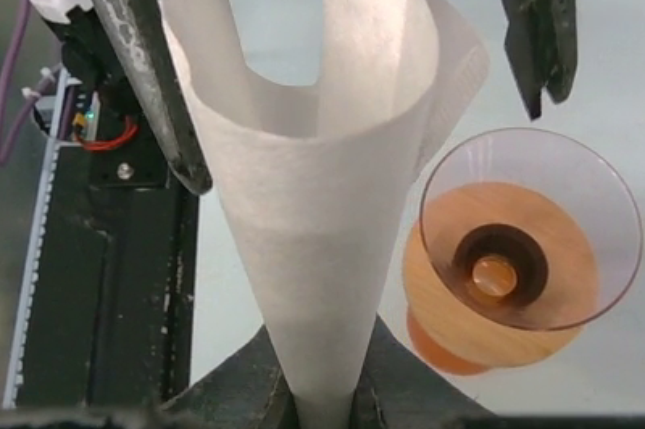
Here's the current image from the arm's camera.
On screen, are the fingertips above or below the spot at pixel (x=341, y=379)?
In the photo, the fingertips are above the spot at pixel (x=341, y=379).

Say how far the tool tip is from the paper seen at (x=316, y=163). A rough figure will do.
It's 9 cm.

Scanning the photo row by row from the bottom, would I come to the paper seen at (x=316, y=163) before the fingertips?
No.

